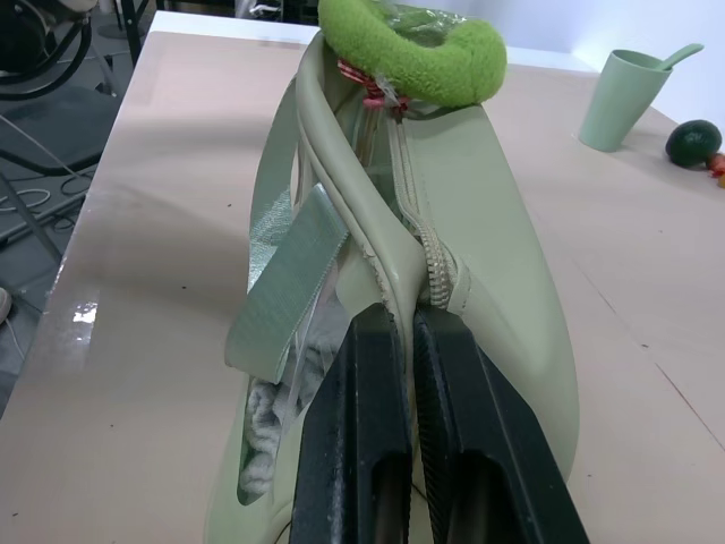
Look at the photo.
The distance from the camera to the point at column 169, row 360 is 24.4 cm.
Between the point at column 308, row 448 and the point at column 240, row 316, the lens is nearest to the point at column 308, row 448.
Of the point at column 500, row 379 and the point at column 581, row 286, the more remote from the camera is the point at column 581, row 286.
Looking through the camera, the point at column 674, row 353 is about 30.8 cm away.
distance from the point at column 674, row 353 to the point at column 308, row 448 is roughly 33.5 cm
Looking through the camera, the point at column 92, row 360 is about 23.7 cm away.
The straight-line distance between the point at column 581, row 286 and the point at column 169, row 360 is 29.6 cm.
